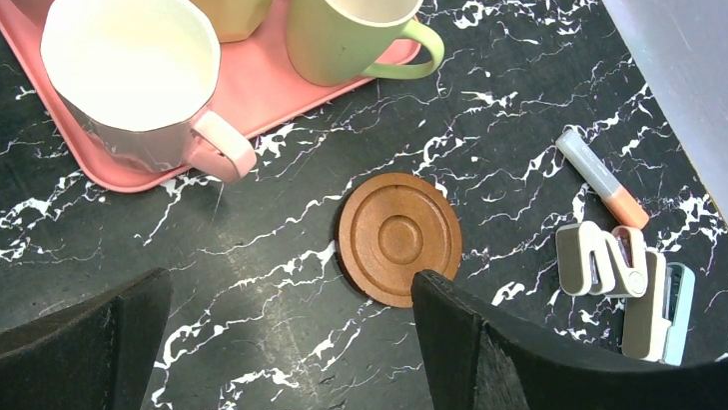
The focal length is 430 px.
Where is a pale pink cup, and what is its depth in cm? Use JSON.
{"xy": [129, 46], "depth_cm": 22.2}
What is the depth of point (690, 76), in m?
0.460
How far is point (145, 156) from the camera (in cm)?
25.2
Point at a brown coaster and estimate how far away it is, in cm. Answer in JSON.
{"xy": [399, 239], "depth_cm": 35.4}
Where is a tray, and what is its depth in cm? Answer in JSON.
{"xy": [265, 94], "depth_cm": 34.6}
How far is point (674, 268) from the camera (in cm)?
41.4
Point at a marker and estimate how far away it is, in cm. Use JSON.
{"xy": [620, 202], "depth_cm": 41.2}
